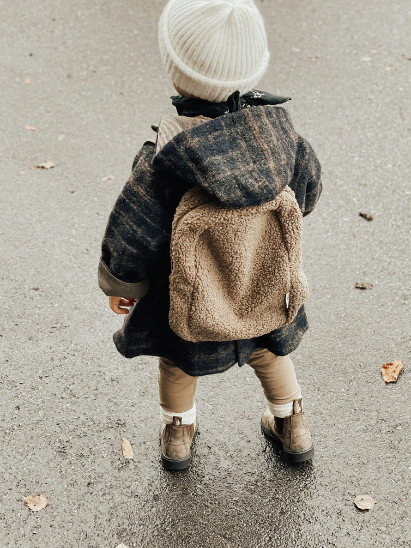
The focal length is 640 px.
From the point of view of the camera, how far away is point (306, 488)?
247 centimetres

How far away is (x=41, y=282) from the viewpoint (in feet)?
11.1

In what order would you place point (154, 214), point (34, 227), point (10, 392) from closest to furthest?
point (154, 214)
point (10, 392)
point (34, 227)

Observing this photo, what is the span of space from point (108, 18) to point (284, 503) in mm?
4744

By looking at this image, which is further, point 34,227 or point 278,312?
point 34,227

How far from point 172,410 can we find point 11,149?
2.56 m

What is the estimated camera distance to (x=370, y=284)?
3.36 meters

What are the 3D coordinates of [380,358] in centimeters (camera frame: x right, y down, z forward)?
(82, 40, 297)

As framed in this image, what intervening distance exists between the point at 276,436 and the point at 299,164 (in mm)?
1228

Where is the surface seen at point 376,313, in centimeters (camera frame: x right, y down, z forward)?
(86, 20, 319)

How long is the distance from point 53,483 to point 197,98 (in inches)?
62.4

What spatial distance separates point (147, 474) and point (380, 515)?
35.5 inches

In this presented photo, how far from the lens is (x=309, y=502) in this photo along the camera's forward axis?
7.96 ft

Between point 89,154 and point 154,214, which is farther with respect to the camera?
point 89,154

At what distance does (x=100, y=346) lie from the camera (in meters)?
3.05

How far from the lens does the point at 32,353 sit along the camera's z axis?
118 inches

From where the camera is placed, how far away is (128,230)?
5.93 feet

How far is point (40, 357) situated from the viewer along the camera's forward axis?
2.99m

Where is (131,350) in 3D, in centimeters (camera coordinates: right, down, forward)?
(-25, 26, 221)

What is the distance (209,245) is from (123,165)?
2.50m

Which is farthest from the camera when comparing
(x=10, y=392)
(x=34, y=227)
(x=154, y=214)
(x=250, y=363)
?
(x=34, y=227)

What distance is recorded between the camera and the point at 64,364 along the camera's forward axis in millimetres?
2961

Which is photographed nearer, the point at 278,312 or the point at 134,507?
the point at 278,312
